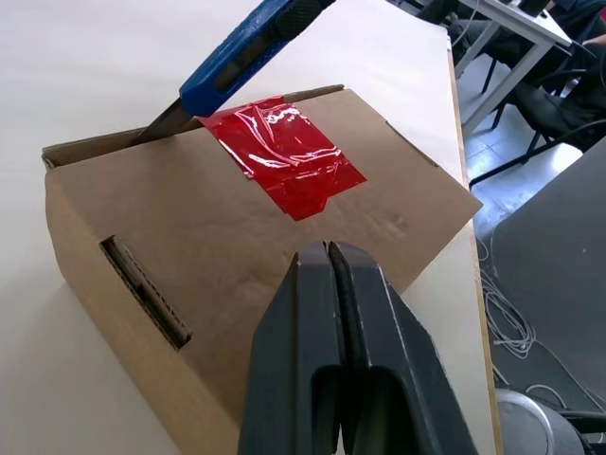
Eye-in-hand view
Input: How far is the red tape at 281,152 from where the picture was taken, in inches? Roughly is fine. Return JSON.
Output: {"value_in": 6}
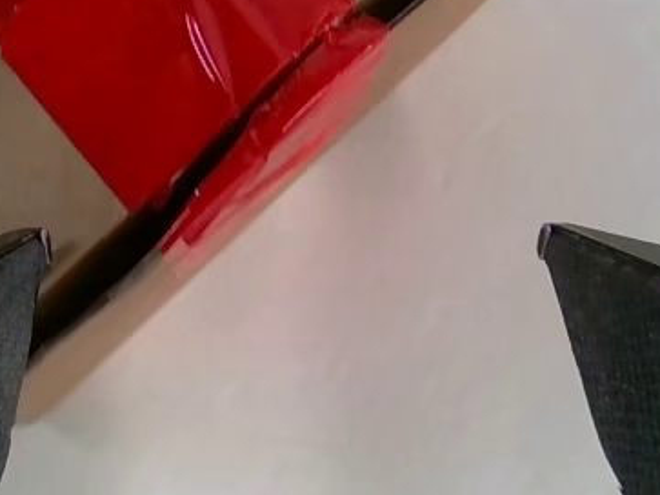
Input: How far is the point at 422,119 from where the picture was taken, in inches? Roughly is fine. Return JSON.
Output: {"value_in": 6}
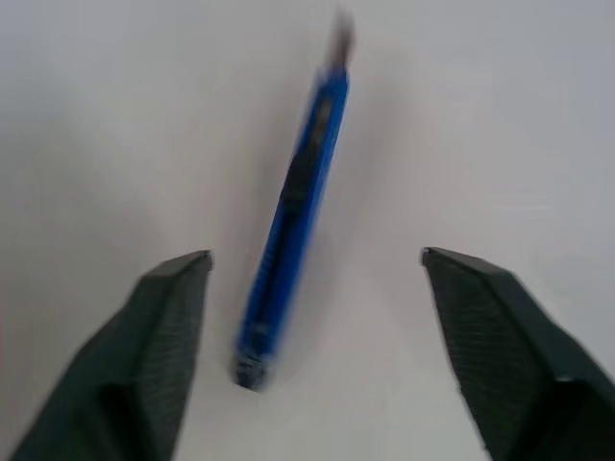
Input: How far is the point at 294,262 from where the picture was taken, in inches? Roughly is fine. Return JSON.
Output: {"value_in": 5}
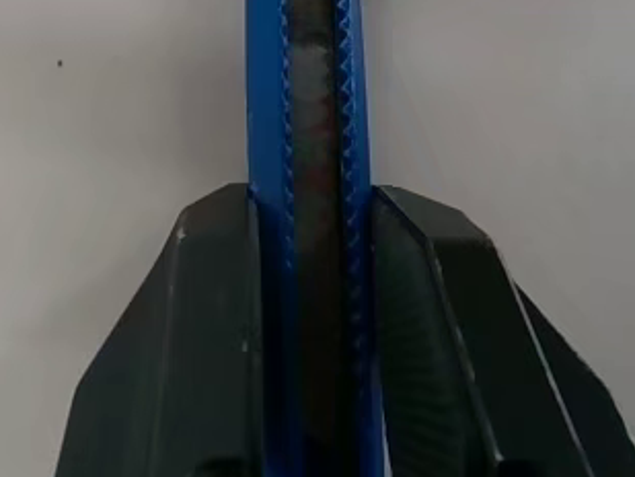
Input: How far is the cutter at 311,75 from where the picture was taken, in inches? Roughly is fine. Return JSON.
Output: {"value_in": 4}
